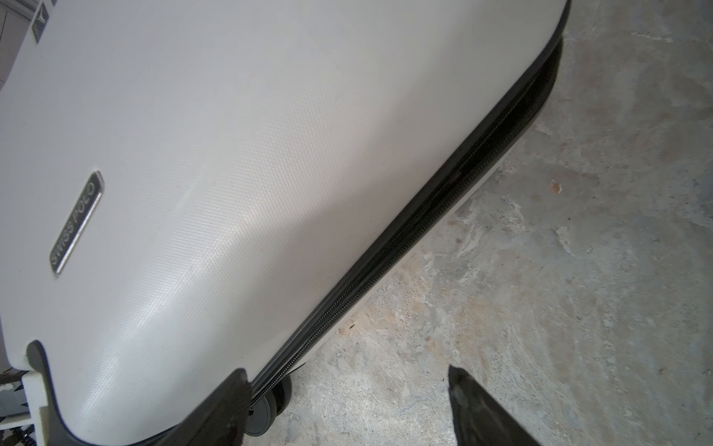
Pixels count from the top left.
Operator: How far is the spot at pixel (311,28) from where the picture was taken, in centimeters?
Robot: That's 9.4 cm.
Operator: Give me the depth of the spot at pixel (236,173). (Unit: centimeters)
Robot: The depth is 10.3 cm.
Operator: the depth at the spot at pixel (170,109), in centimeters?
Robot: I'd say 11.7 cm.
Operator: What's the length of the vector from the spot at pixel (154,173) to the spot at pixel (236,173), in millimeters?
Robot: Roughly 48 mm.
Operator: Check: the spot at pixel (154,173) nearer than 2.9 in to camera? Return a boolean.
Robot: false
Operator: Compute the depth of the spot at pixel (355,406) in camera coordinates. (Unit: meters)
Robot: About 0.268 m from the camera.
